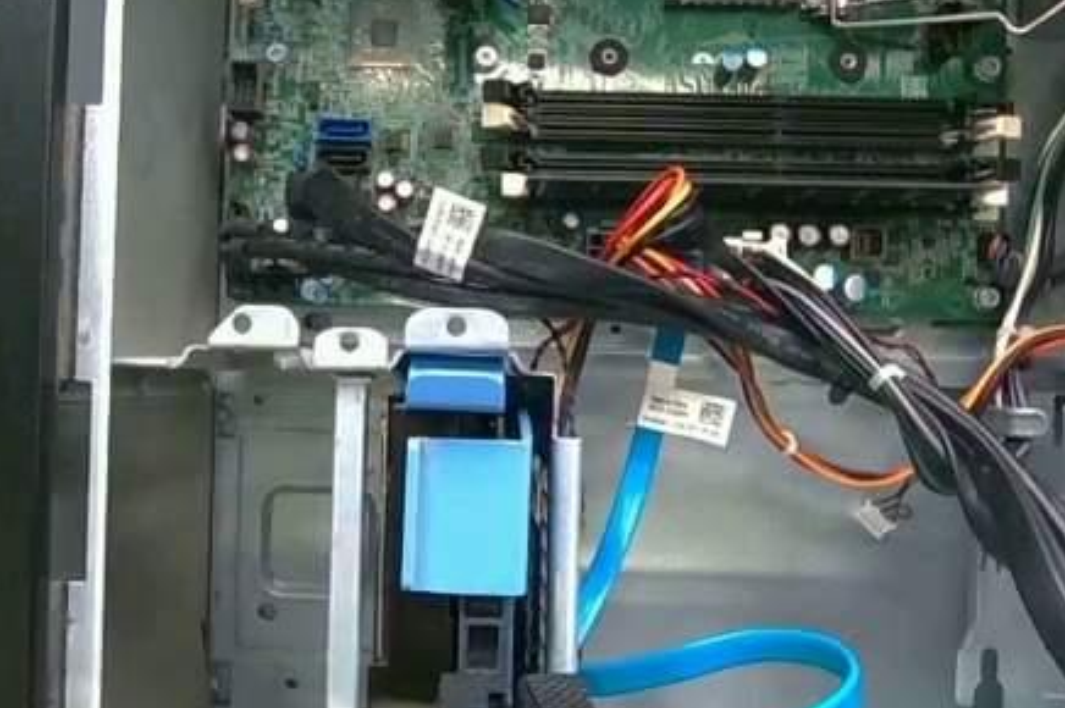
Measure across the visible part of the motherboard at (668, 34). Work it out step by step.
Actual size ≈ 24.3 cm
Edges: (233, 31), (1008, 37)
Apparent size = √((1008 − 233)² + (37 − 31)²) = 775 px
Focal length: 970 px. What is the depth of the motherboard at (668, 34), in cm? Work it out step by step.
Depth = focal length × actual size / apparent size = 970 × 24.3 / 775 = 30.4 cm
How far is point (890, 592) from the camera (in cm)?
31.4
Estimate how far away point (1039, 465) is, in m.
0.268
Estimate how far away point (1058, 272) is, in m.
0.304
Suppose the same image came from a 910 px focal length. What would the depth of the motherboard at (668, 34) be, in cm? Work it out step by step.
Depth = focal length × actual size / apparent size = 910 × 24.3 / 775 = 28.5 cm
